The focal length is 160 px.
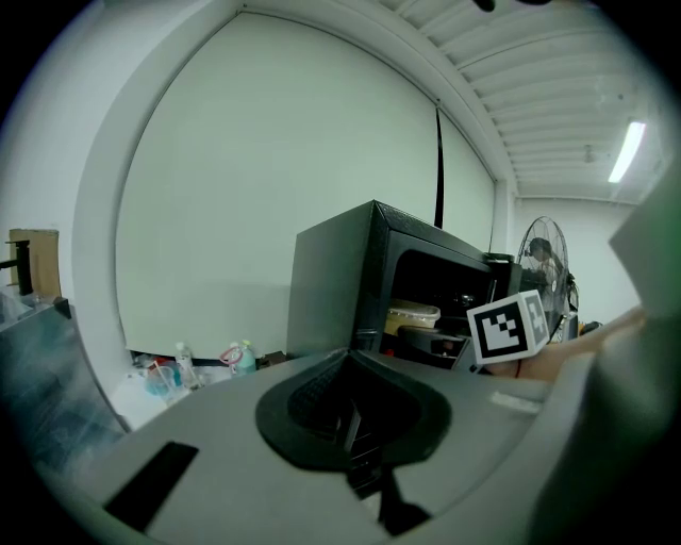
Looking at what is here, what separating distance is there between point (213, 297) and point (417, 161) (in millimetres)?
1407

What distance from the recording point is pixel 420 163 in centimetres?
95.3

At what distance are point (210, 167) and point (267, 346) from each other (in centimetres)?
76.9

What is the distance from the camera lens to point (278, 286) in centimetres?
63.5

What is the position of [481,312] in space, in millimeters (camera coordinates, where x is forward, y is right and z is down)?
(151, 162, 48)

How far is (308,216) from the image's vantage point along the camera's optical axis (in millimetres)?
658

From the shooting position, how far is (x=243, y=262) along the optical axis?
0.558 metres

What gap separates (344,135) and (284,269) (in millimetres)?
728

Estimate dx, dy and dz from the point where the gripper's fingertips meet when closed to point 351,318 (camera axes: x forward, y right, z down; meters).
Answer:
(0.024, 0.000, -0.013)

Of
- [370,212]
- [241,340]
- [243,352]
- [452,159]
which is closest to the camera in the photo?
[370,212]

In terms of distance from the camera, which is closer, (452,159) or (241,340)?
(241,340)

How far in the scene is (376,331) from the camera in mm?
139

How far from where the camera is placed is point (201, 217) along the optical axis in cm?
46.4

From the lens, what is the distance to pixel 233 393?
0.168ft

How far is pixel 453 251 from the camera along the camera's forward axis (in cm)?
18.2

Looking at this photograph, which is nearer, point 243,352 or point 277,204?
point 243,352

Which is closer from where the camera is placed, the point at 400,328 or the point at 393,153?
the point at 400,328

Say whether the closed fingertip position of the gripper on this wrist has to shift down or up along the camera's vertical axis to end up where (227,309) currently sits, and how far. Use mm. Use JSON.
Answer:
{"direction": "down", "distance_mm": 94}

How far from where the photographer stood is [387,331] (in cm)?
25.9

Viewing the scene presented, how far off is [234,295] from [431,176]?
4.720 feet

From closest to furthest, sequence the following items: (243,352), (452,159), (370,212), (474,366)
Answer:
(370,212)
(474,366)
(243,352)
(452,159)

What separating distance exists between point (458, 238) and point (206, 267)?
72.6cm

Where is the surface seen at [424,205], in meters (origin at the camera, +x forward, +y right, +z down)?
(1.007, 0.569, -0.459)

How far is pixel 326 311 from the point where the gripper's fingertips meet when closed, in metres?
0.070

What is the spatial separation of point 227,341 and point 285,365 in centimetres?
68.3

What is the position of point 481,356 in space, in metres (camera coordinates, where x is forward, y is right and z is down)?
(0.136, 0.157, 0.096)

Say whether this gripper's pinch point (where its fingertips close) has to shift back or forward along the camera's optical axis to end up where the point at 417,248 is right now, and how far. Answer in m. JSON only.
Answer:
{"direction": "forward", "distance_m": 0.039}
